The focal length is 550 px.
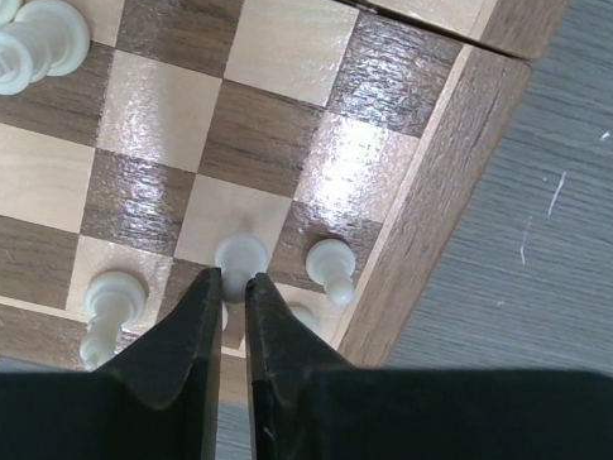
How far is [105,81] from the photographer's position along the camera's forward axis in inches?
5.76

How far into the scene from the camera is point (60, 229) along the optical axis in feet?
0.537

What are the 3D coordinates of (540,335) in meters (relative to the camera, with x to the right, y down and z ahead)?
(0.096, 0.044, 0.240)

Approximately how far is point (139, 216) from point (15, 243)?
0.041 metres

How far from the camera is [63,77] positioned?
144 millimetres

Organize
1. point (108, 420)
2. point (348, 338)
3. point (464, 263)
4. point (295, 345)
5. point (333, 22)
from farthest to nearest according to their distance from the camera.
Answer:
point (464, 263) → point (348, 338) → point (333, 22) → point (295, 345) → point (108, 420)

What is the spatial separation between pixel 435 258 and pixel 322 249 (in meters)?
0.039

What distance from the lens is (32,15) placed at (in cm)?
12.9

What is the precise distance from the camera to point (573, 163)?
0.680 ft

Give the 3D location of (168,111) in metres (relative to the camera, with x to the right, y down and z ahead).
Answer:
(-0.040, -0.034, 0.153)

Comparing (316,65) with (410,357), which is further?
(410,357)

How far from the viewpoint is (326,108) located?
0.159 m

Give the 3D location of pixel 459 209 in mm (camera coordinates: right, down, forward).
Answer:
(48, -7, 179)

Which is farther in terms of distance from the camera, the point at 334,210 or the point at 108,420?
the point at 334,210

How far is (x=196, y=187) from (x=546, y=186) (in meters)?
0.129

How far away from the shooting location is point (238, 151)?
0.527ft

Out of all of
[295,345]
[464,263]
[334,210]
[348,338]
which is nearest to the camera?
[295,345]

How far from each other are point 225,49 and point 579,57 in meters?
0.121

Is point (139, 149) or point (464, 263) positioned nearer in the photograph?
point (139, 149)

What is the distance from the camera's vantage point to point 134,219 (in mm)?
166

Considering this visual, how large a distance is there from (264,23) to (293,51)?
0.43 inches

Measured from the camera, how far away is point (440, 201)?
0.580ft

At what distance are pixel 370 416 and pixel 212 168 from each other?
0.446 feet
